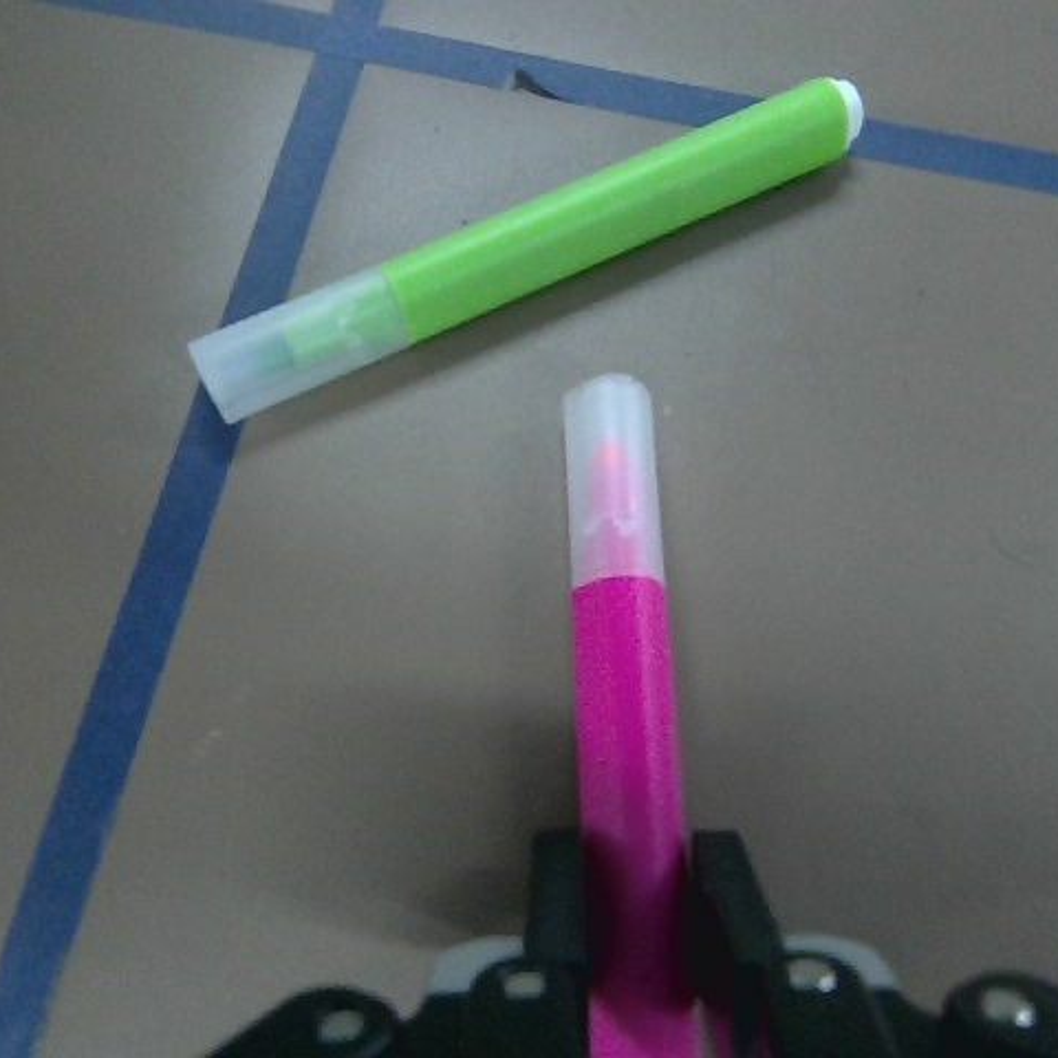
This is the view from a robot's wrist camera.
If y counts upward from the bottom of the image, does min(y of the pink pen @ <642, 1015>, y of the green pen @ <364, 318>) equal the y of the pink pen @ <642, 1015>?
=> Yes.
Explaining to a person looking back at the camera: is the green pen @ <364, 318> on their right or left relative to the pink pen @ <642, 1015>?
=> Right.
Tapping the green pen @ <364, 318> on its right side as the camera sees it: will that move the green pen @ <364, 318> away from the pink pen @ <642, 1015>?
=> Yes.
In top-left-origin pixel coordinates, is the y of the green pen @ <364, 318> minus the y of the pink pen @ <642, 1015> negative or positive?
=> Negative.
